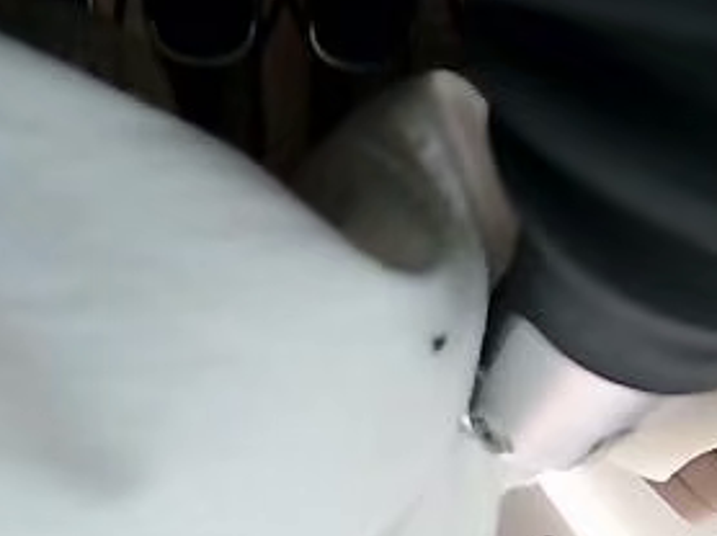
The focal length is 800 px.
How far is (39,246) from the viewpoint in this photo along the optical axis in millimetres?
101

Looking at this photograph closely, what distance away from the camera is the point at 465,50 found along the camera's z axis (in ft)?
0.30

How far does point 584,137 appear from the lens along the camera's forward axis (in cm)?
9.0

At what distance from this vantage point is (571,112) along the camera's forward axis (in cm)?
8.9

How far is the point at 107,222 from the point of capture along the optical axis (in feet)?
0.34

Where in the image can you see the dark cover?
(682,63)

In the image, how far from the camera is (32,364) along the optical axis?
4.00 inches

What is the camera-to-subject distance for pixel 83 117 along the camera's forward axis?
0.10 m

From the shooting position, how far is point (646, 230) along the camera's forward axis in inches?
3.80
